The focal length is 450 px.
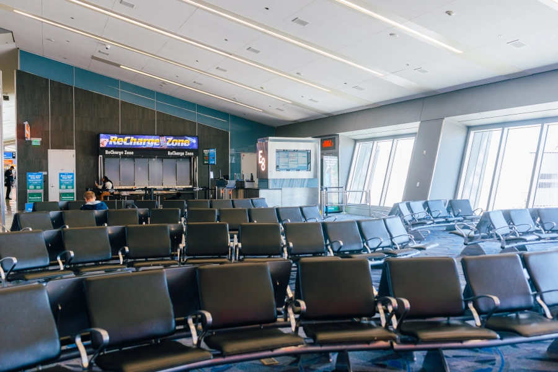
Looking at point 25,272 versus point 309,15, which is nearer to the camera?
point 25,272

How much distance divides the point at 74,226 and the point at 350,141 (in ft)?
41.4

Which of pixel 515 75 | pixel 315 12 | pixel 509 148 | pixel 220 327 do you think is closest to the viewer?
pixel 220 327

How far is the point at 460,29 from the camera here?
8148 mm

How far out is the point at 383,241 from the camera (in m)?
5.93

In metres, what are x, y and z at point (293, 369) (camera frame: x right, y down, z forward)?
(0.10, 1.27, 3.08)

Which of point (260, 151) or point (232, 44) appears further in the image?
point (260, 151)

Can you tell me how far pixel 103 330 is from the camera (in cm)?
246

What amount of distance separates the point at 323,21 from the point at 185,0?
2770 millimetres

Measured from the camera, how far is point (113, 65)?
15719 millimetres

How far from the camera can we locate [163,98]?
1873 cm

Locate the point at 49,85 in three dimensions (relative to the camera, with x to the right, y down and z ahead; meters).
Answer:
(-8.66, -3.82, 16.91)

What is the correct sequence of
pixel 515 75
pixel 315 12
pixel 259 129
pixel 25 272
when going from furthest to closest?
pixel 259 129 → pixel 515 75 → pixel 315 12 → pixel 25 272

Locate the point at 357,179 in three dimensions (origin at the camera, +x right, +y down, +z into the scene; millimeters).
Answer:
(3116, -246, 17766)

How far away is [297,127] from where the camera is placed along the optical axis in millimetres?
19938

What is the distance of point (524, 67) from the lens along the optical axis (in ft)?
32.0

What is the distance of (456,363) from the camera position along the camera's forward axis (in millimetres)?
3195

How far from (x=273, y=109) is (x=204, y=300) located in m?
15.3

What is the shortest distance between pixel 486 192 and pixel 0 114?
1250 centimetres

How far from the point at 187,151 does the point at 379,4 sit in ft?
41.6

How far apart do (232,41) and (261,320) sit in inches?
351

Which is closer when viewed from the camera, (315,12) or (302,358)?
(302,358)

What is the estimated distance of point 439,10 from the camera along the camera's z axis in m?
7.52
